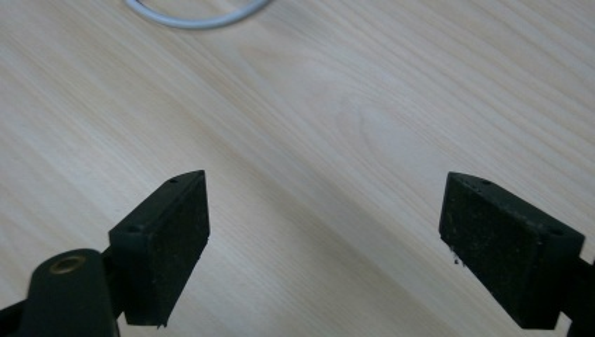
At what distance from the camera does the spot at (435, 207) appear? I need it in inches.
approx. 7.0 in
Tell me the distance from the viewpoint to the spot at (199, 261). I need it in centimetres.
approx. 17.5 cm
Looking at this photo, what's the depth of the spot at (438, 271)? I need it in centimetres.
approx. 17.3 cm
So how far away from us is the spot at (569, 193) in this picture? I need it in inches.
approx. 7.0 in
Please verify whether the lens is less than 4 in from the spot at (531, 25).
no
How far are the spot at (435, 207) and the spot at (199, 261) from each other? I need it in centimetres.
approx. 14.1 cm
